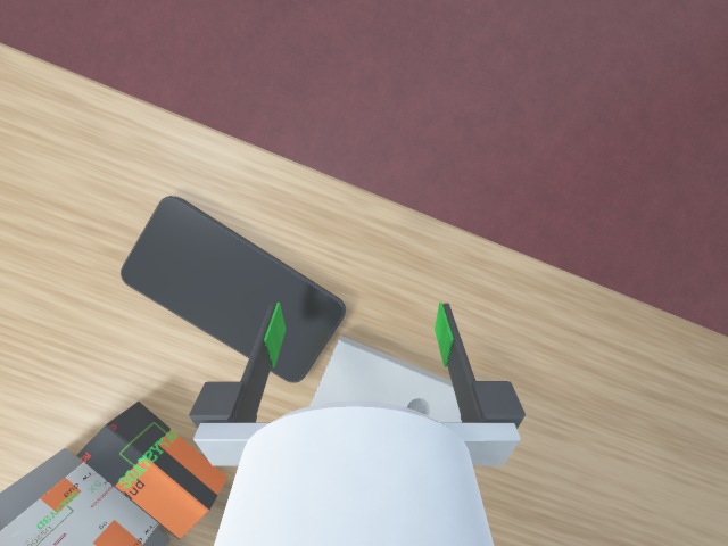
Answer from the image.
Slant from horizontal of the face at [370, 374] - 0°
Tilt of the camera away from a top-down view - 6°
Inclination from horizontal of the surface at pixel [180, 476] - 90°
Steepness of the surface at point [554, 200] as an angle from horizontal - 0°
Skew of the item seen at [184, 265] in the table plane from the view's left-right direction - 33°
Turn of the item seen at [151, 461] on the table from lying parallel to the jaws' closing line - 45°
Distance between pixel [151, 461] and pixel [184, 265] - 12.9 centimetres
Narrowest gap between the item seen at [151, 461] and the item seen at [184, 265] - 7.4 centimetres
